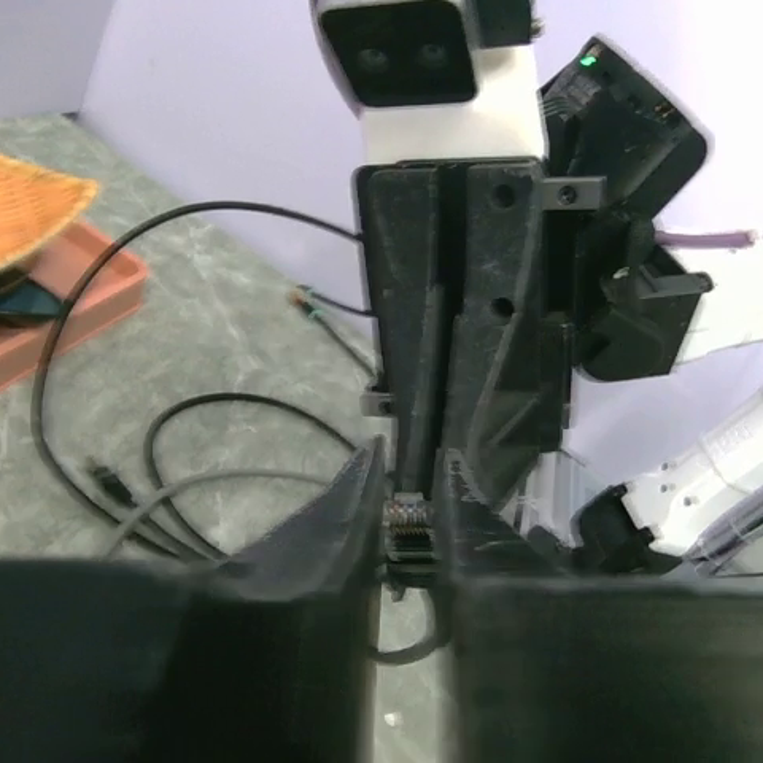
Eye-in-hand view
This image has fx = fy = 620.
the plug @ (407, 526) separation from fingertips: 1.6 centimetres
